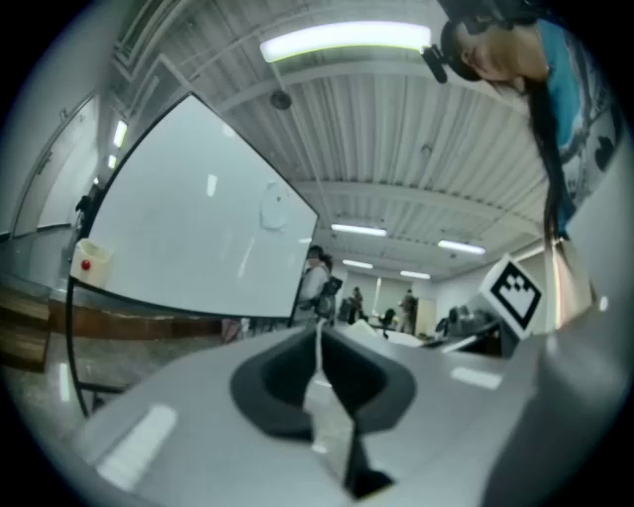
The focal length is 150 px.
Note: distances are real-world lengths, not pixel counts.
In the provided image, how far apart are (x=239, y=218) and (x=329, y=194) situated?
2.819m

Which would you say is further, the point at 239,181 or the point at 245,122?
the point at 245,122

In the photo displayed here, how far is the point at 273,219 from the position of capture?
96.8cm

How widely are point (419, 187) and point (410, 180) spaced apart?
10.30 inches

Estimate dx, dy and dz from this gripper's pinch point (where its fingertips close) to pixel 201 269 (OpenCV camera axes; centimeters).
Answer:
(-57.4, 3.4, 50.0)

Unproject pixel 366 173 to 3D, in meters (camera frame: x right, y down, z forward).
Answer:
(0.844, -1.406, 2.440)

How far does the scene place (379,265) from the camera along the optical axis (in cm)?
526.9

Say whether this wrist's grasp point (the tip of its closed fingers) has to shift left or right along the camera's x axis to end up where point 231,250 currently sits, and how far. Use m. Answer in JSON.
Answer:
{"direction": "left", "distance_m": 0.482}

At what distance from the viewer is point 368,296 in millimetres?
5305

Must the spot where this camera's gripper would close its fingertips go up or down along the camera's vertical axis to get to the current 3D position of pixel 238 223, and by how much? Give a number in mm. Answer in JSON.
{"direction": "up", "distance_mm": 212}

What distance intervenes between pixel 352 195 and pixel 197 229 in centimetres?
304.3

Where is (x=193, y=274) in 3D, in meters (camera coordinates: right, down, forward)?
(-0.590, 0.109, 0.579)

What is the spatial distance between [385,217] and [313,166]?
2196 millimetres

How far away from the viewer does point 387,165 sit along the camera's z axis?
2.133m

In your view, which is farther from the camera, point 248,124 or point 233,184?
point 248,124

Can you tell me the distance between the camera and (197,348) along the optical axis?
145.2 centimetres

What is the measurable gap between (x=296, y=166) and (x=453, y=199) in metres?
3.074

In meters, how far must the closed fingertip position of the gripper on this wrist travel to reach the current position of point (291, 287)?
1.132

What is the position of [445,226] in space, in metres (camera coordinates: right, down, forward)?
(3.155, -0.641, 3.055)

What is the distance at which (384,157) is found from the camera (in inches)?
79.20

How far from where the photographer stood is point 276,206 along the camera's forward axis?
0.977 metres

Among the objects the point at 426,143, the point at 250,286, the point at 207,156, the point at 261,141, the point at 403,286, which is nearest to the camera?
the point at 207,156

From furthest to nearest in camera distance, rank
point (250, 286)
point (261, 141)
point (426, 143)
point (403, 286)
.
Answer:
1. point (403, 286)
2. point (261, 141)
3. point (426, 143)
4. point (250, 286)

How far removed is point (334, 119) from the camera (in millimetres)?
1594

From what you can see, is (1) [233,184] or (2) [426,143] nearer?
(1) [233,184]

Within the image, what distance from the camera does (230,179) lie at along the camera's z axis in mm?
685

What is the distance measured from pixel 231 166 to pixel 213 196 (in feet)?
0.650
